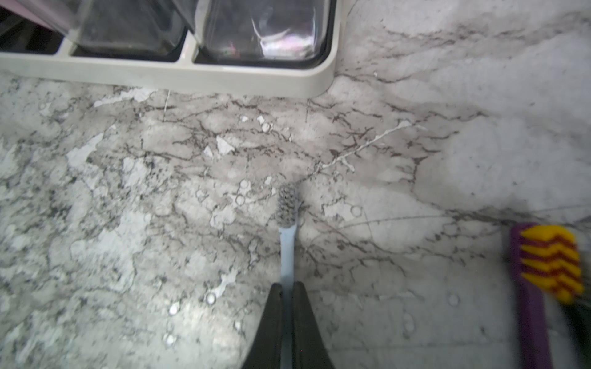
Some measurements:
Query: Say the depth of the spot at (150, 238). Roughly is fine.
Result: 112 millimeters
Query: What's the camera depth reading for the worktop seen at (416, 160)? Roughly is fine.
Result: 104 millimeters
Query: Any idea how far the spot at (156, 29) is from the spot seen at (160, 75)? Roughly is fine.
Result: 22 millimeters
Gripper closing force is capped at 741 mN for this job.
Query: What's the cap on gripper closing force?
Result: 741 mN
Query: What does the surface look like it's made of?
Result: Marble or a marble-look laminate
Query: How far does the camera sit from the spot seen at (160, 75)? Roughly is fine.
Result: 118 millimeters
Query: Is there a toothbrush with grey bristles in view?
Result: Yes, there's one with its grey bristles facing up.
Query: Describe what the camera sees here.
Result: A pale blue toothbrush by the dark gripper tips on a marbled grey surface, with a white-framed holder at the top left and a blurry purple item with yellow and orange bristles on the right.
